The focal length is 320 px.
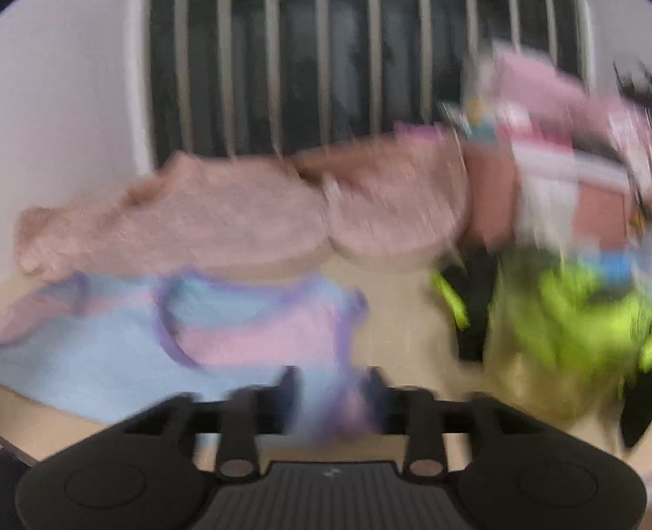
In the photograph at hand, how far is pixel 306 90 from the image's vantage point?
0.826 metres

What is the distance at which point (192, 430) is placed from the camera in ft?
0.233

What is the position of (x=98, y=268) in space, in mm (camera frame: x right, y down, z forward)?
(-338, -4, 393)

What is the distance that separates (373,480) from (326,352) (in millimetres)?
187

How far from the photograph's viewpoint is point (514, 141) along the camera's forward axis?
0.949 feet

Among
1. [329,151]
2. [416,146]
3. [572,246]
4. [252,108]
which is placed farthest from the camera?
[252,108]

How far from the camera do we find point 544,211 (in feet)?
0.916

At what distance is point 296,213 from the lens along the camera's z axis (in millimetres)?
520

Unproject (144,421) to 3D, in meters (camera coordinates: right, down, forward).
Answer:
(-0.049, 0.040, 0.068)

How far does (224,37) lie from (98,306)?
0.795 m

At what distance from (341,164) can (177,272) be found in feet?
1.419

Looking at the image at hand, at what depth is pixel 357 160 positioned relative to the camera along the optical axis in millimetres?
640

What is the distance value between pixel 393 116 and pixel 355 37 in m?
0.283

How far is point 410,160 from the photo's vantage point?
56.3 centimetres

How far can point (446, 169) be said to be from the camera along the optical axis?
1.339 ft

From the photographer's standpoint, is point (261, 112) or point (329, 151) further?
point (261, 112)

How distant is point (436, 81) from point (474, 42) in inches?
6.85

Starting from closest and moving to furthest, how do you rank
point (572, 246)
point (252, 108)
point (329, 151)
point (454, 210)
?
point (572, 246), point (454, 210), point (329, 151), point (252, 108)

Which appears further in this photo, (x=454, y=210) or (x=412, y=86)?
(x=412, y=86)

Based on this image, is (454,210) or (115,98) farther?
(115,98)

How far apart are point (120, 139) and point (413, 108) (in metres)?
0.922

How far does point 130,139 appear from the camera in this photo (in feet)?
3.004

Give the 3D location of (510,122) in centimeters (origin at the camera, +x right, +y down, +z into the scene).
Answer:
(25.6, -20.7, 36.8)
